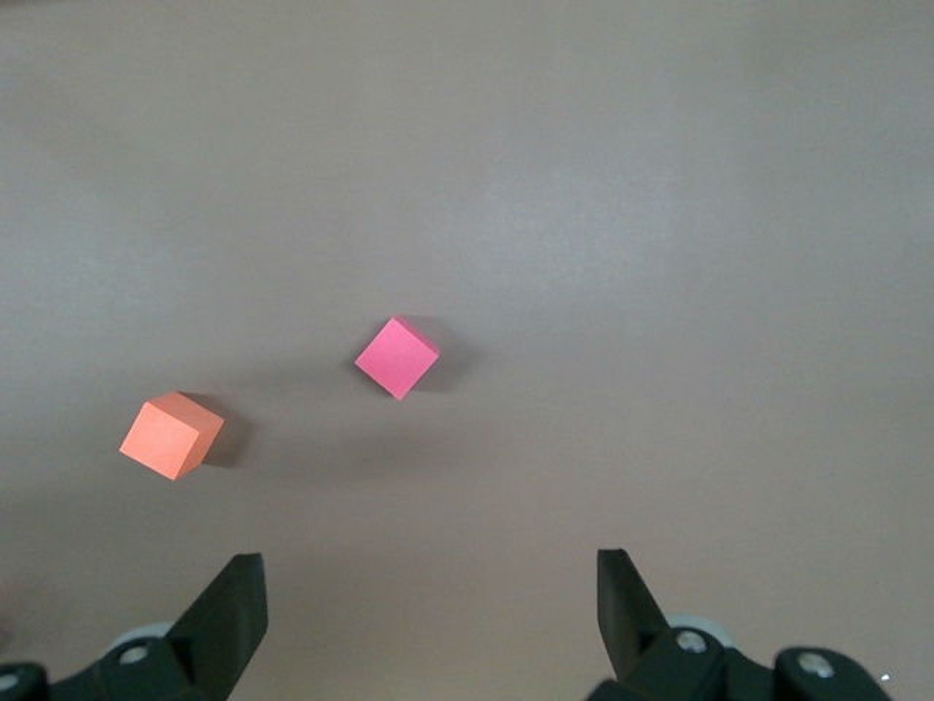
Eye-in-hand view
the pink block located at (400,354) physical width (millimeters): 59
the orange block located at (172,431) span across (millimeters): 78
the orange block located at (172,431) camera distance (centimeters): 56.9
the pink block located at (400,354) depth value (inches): 22.0
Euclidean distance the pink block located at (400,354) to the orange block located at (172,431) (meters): 0.246
